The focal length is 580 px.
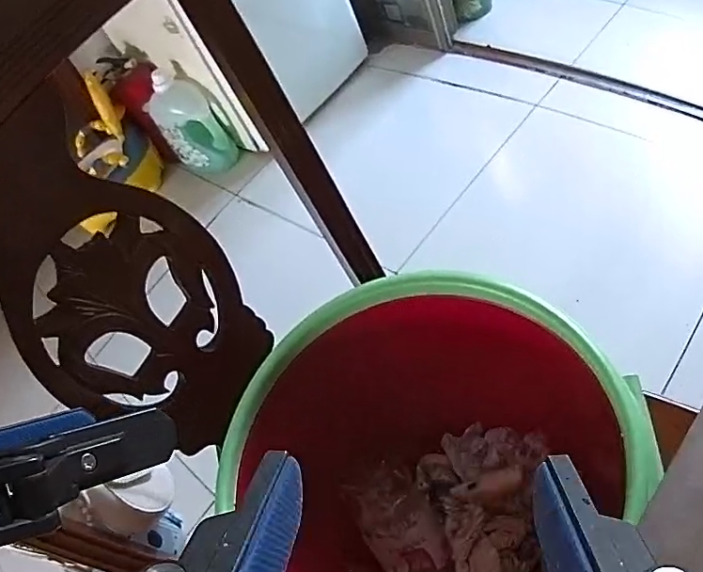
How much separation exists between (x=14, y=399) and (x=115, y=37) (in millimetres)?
1104

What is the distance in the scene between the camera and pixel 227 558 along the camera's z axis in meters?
0.084

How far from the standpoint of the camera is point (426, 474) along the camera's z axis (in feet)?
1.565

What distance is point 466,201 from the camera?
4.171 ft

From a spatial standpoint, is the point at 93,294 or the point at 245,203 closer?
the point at 93,294

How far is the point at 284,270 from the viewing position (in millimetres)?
1344

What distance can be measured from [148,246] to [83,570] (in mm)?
280

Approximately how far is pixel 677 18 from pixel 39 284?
1.791m

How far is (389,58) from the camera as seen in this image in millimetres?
1697

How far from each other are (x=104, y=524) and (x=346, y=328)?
264 millimetres

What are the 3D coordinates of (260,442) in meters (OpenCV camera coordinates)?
(-0.059, 0.098, 0.357)

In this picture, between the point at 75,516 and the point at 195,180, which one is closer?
the point at 75,516

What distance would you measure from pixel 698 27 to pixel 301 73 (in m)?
1.181

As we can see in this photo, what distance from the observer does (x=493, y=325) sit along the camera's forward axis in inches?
13.70

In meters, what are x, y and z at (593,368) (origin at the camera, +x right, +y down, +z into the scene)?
(0.127, 0.043, 0.286)

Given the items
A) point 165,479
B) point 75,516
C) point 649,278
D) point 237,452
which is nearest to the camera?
point 237,452

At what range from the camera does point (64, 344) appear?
0.364m

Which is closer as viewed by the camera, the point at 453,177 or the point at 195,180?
the point at 453,177

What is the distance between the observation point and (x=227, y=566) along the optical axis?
82 mm

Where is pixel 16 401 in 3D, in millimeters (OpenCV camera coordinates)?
(-967, 311, 1440)

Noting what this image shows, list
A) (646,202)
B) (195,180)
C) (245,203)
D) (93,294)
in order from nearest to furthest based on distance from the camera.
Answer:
(93,294)
(646,202)
(245,203)
(195,180)

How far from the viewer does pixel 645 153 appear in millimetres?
1179

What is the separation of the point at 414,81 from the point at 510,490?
4.539 ft
